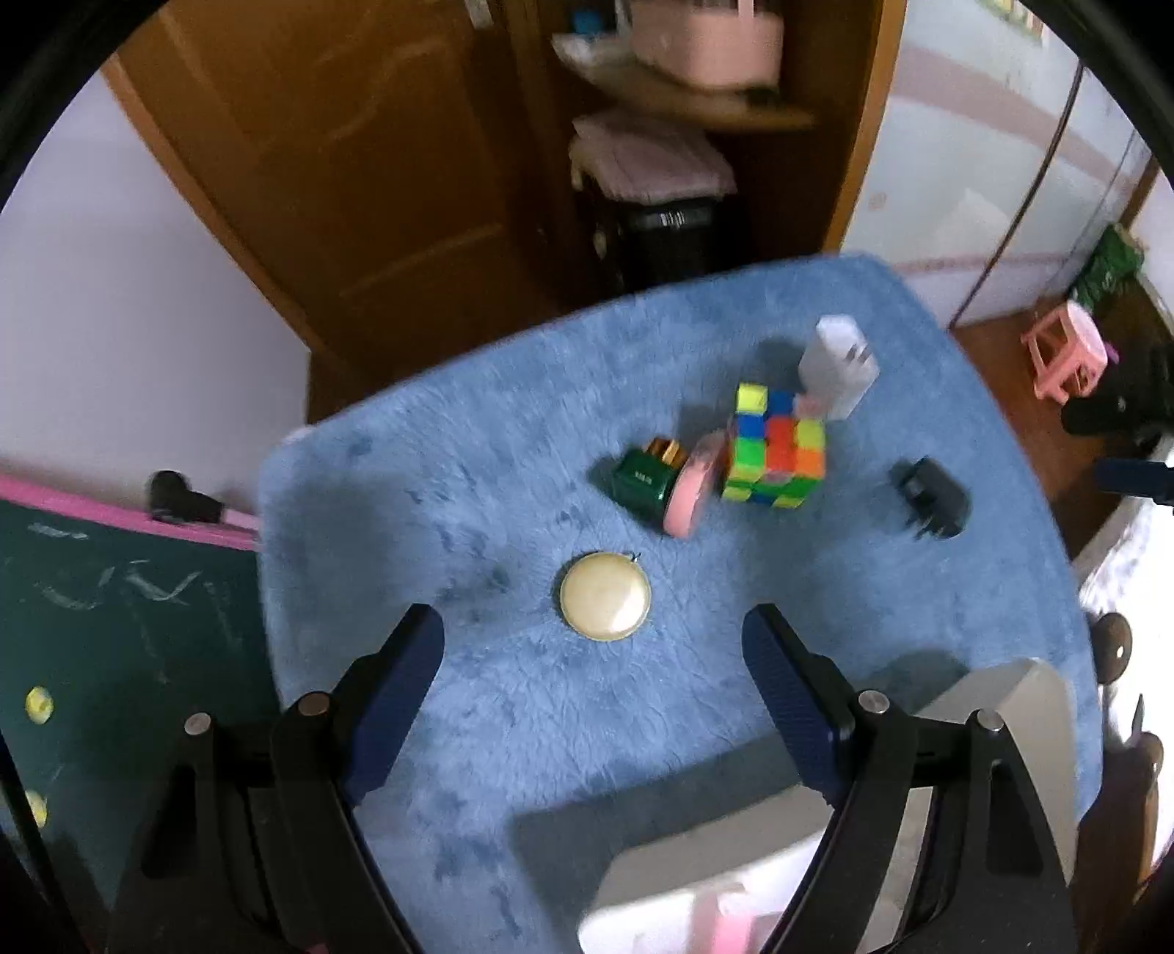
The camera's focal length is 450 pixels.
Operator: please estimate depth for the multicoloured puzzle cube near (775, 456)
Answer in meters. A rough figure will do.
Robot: ~0.23 meters.
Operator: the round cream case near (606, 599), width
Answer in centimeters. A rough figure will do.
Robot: ~6 centimeters.
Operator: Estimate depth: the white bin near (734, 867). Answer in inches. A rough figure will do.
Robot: ~5 inches.
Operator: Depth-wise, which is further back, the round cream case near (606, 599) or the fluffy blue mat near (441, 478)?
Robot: The fluffy blue mat.
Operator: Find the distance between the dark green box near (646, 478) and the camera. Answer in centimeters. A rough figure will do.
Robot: ~25 centimeters.
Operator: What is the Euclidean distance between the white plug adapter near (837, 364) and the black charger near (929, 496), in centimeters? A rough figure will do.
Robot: ~11 centimeters.
